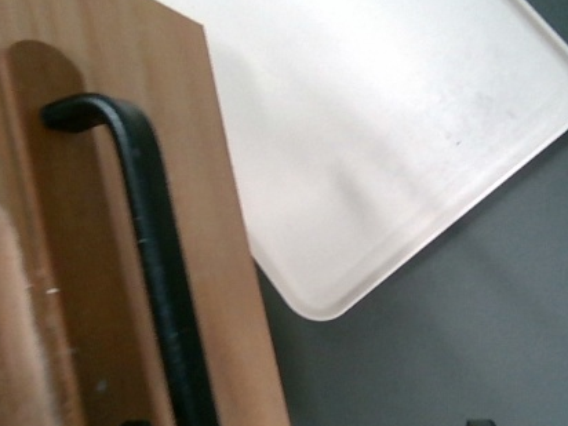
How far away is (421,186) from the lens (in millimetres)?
380

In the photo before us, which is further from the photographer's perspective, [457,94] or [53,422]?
[457,94]

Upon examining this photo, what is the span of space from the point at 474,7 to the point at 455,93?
5.8 centimetres

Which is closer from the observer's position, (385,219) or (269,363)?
(269,363)

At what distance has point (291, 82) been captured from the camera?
1.390ft

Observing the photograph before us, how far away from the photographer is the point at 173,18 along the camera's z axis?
9.52 inches

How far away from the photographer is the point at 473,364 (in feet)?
1.207

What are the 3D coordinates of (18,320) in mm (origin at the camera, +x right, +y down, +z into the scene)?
(-72, 30, 150)

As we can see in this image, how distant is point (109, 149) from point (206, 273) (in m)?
0.060

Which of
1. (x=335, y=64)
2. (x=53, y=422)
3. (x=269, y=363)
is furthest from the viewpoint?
(x=335, y=64)

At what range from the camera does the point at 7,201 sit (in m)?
0.153

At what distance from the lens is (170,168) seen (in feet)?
0.708

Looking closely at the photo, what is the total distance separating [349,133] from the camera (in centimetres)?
40.3

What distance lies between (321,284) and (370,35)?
0.628ft

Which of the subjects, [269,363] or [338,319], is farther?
[338,319]

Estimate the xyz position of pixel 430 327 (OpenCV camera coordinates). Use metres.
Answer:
(0.109, 0.085, 0.382)

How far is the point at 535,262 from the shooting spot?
0.346 m

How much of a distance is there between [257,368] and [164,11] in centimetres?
15.8

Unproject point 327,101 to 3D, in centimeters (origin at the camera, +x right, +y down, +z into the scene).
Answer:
(3.4, -8.5, 41.1)

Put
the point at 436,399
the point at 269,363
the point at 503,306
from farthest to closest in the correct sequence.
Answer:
the point at 436,399 → the point at 503,306 → the point at 269,363

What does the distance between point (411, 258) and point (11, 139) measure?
289 mm

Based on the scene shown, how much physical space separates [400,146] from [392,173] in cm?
2.0

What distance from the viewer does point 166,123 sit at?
0.723 feet
